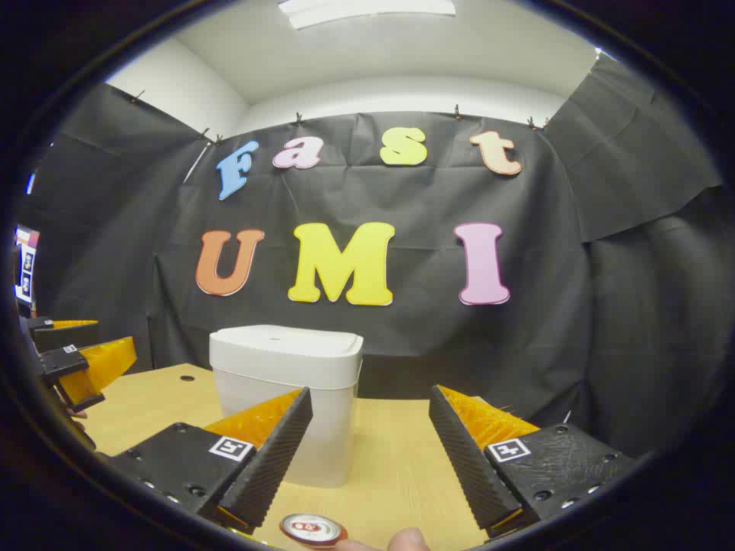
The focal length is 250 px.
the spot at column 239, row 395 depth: 0.24 m.
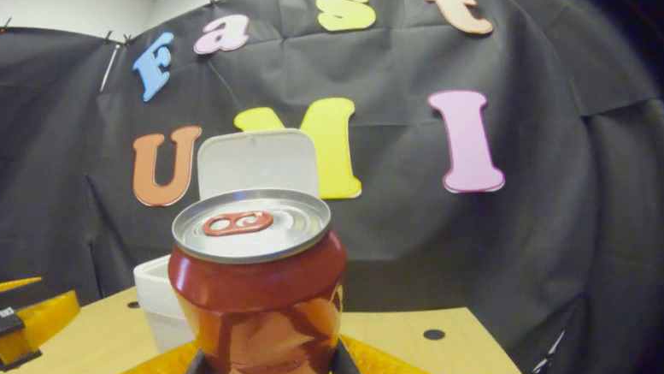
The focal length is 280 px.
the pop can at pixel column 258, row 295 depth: 0.07 m.
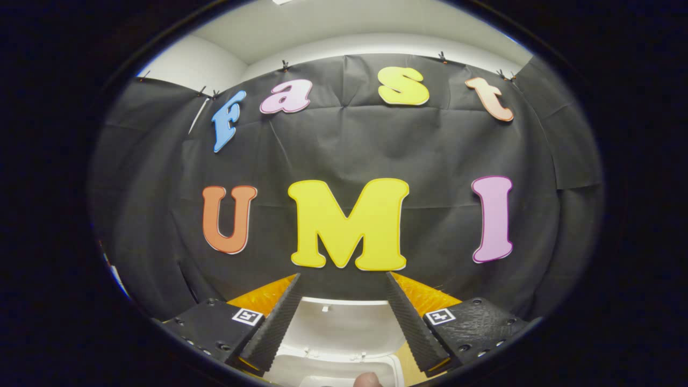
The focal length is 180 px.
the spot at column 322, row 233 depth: 0.48 m.
